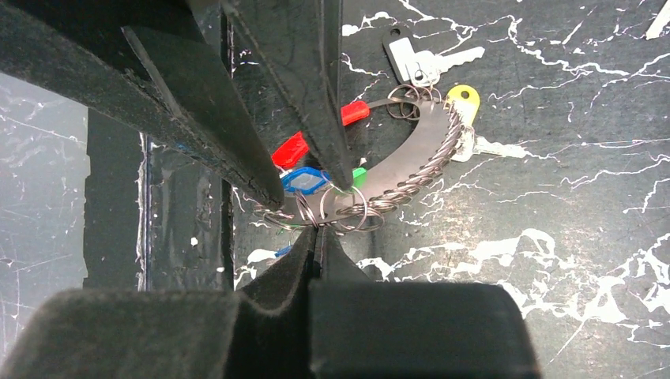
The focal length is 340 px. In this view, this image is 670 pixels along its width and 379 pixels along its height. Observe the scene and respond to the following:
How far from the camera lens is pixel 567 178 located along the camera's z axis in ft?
0.707

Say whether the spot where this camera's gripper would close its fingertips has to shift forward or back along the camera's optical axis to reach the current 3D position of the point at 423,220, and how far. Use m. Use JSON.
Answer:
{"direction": "forward", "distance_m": 0.079}

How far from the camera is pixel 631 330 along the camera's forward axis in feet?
0.665

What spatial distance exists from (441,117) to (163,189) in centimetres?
21.1

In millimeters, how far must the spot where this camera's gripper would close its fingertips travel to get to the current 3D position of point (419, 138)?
84

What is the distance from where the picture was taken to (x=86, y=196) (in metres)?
0.274

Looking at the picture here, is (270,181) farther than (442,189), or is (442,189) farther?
(442,189)

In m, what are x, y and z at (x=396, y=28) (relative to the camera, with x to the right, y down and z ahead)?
(0.043, -0.117, 0.242)

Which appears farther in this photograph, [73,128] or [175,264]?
[73,128]

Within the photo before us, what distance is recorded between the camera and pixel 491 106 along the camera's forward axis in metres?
0.227

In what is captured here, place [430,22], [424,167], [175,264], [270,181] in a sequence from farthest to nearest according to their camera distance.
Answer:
[175,264], [430,22], [424,167], [270,181]

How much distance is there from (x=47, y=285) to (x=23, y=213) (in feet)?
0.215

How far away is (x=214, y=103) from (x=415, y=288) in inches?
3.62

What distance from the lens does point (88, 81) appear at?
0.246 ft

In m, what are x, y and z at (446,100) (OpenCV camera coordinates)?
(0.068, -0.057, 0.210)

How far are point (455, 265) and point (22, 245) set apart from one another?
1.126ft

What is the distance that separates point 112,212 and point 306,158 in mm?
166

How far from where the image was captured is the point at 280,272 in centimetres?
9.2

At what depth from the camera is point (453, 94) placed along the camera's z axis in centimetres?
23.0

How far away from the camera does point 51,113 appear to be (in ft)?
0.943

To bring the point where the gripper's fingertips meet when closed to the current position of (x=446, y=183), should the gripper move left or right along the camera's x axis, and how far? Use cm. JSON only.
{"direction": "right", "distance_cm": 8.2}

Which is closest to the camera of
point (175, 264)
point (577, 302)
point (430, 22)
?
point (577, 302)

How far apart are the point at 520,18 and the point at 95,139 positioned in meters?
0.332

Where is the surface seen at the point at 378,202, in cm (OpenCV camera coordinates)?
(2.0, 0.5, 16.6)

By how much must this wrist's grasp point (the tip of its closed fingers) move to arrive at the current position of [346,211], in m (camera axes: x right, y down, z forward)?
(0.013, -0.009, 0.017)

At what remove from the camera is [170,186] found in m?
0.265

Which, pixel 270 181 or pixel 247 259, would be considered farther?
pixel 247 259
